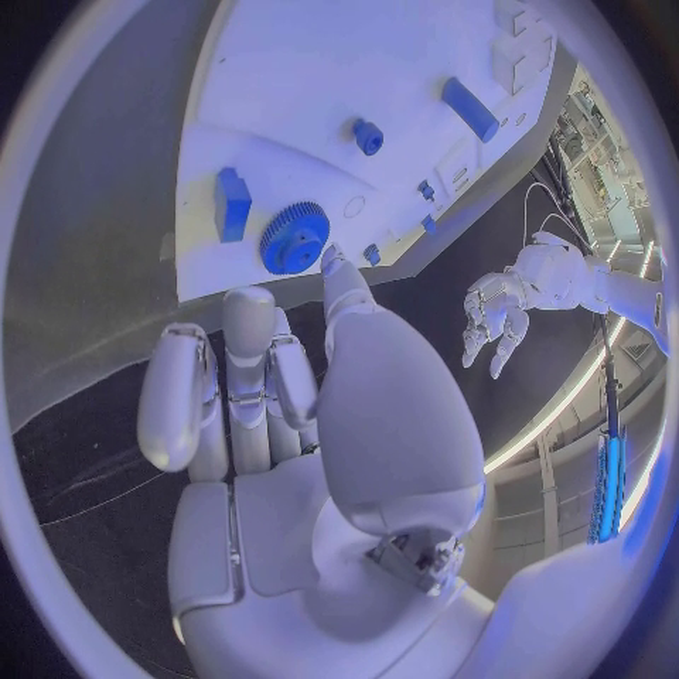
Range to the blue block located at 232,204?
It's roughly 6.7 cm from the lens.
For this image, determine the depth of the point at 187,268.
Depth: 10.4 cm.
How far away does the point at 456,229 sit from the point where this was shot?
That's 47.3 cm.
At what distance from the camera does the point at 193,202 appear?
Somewhere near 7.5 cm.
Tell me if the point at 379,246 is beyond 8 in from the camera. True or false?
true
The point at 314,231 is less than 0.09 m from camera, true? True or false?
false
